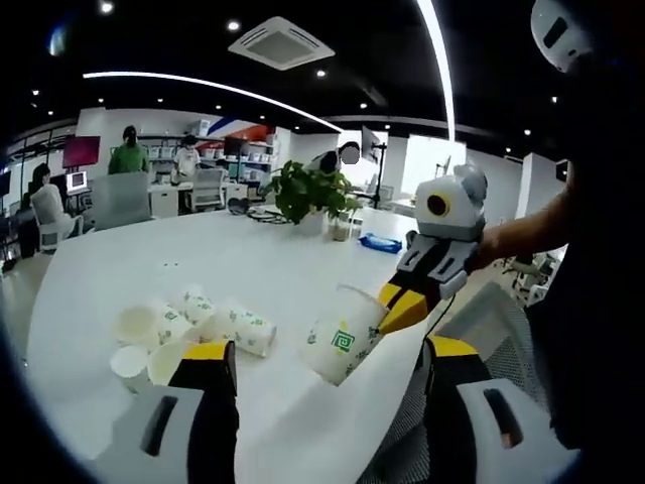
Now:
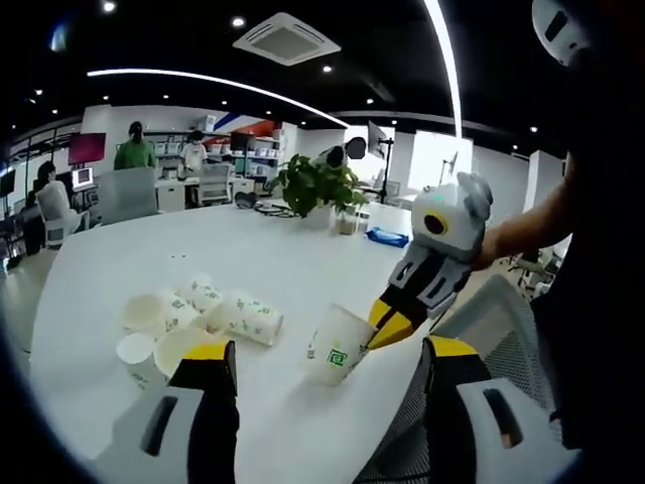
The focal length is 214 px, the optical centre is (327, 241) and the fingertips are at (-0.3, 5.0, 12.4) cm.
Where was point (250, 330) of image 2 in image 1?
[243, 341]
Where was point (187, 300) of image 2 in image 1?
[180, 312]
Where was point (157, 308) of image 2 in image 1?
[150, 319]
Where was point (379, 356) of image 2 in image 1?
[377, 364]
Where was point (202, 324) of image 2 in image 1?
[194, 336]
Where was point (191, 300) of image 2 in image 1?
[184, 312]
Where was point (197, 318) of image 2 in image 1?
[189, 329]
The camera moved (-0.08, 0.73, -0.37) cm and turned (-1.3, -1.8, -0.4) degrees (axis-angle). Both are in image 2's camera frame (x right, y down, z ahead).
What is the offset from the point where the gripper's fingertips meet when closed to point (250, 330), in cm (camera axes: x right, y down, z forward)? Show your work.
In image 1: (243, 341)
Lens distortion: too large to triangulate
Depth: about 26.4 cm
Right of the camera: about -10.7 cm
Down from the camera: about 12.3 cm
Offset = (right, down, depth) - fingertips = (-10.7, 12.3, 26.4) - (-0.3, 5.0, 12.4) = (-10.4, 7.3, 14.0) cm
Between the fingers? no
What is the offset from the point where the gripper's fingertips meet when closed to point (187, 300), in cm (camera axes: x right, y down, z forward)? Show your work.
In image 1: (180, 312)
Lens distortion: too large to triangulate
Depth: about 26.9 cm
Right of the camera: about -21.5 cm
Down from the camera: about 9.2 cm
Offset = (right, down, depth) - fingertips = (-21.5, 9.2, 26.9) - (-0.3, 5.0, 12.4) = (-21.2, 4.2, 14.5) cm
Between the fingers? no
